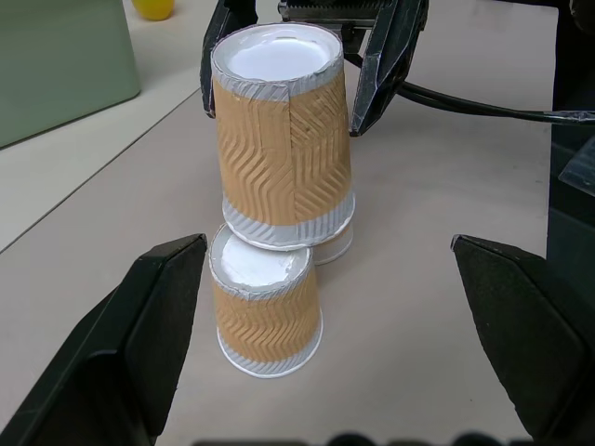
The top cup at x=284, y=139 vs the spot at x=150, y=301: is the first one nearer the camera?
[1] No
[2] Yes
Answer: 1
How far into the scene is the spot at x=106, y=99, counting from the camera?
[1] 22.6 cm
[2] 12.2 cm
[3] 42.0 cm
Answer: 3
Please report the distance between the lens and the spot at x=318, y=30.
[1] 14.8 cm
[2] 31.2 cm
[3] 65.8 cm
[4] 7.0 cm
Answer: 1
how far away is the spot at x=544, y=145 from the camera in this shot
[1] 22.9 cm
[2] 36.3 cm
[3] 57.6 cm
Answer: 2
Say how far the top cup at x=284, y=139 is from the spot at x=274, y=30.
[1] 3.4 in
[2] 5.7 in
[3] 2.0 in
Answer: 3
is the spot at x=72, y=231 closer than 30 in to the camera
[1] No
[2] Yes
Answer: 2
